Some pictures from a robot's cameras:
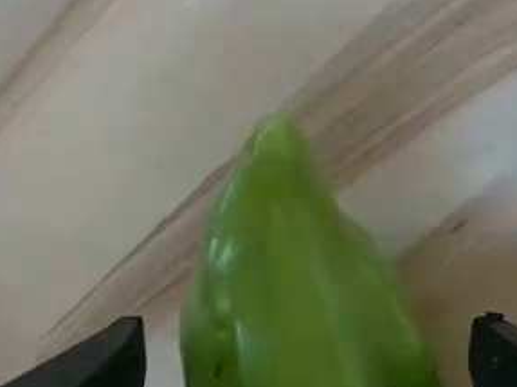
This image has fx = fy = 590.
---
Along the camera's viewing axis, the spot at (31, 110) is 5.9in out.
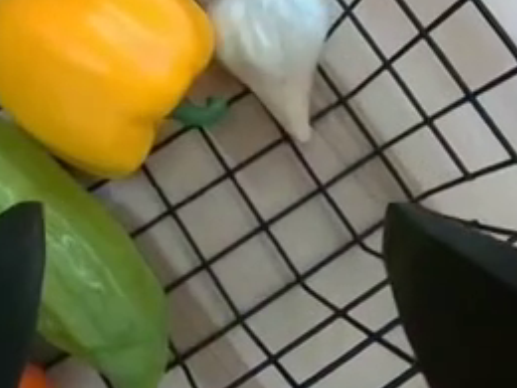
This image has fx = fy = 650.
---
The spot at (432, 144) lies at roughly 11.1in from the camera.
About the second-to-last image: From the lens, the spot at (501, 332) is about 3.7in away.
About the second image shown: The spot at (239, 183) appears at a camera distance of 10.6in.
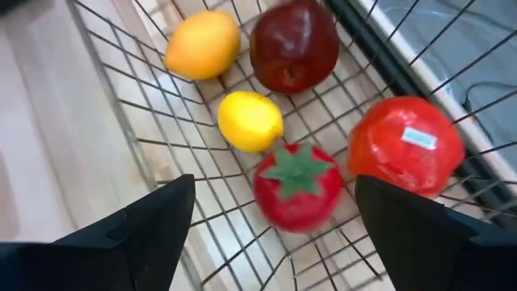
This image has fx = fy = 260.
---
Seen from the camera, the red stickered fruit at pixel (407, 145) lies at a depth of 7.1in.
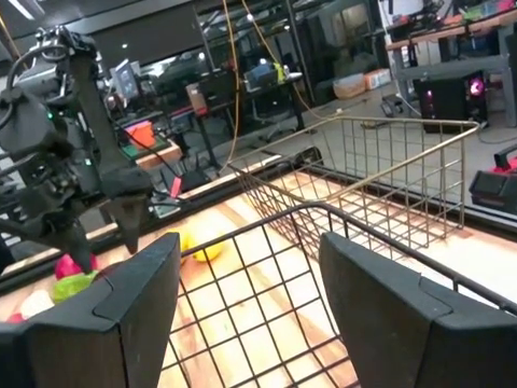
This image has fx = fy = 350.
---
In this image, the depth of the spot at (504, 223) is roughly 15.6in.
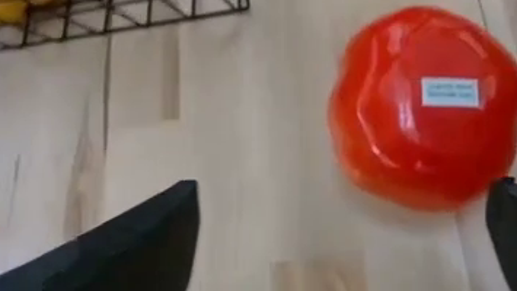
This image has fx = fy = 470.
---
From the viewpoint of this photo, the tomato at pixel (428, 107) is 6.3in away.
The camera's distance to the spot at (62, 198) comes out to 10.5in.
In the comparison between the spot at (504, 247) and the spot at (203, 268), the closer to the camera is the spot at (504, 247).
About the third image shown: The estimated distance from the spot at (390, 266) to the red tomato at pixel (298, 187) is 4.1in.
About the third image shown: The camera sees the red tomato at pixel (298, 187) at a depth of 7.4in.
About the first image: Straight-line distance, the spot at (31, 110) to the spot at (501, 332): 4.8in.
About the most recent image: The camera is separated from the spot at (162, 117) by 10.3in.
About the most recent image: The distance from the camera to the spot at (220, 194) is 9.5in.
